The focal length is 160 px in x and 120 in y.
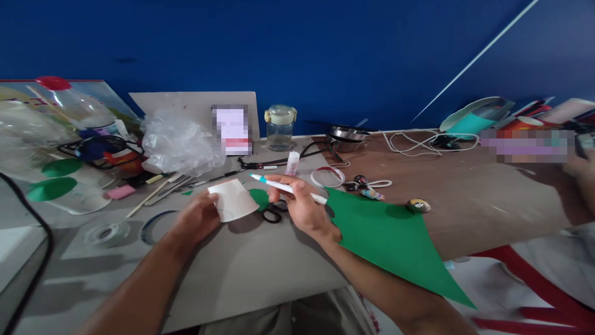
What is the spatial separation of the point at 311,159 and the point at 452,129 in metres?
0.635

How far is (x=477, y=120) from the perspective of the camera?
0.625 m

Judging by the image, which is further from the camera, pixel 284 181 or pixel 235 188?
pixel 235 188

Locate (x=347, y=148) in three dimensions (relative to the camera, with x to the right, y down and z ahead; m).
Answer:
(0.157, -0.079, 0.521)

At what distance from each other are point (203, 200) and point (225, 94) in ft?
1.056

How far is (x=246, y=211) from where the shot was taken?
0.249m

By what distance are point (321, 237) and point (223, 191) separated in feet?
0.557

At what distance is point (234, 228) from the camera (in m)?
0.302

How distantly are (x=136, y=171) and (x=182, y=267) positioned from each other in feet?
0.981

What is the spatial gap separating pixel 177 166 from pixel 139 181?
5.04 inches

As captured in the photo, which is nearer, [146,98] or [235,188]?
[235,188]

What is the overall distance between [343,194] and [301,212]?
20.5 centimetres

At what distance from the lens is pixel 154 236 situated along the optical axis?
27.3 cm

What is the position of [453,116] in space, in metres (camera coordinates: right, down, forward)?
(0.585, -0.255, 0.650)

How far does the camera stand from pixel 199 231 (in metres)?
0.240

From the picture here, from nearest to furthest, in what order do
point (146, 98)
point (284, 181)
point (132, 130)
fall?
point (284, 181) → point (146, 98) → point (132, 130)

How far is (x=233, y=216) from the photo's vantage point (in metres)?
0.240

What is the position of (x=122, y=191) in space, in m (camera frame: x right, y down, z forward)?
(-0.368, 0.068, 0.314)

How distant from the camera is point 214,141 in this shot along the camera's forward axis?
0.376m

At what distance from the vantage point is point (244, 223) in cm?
31.2

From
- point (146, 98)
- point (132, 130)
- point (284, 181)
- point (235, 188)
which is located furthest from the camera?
point (132, 130)

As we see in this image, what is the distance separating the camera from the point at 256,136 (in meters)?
0.511

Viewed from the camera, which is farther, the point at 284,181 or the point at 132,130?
the point at 132,130
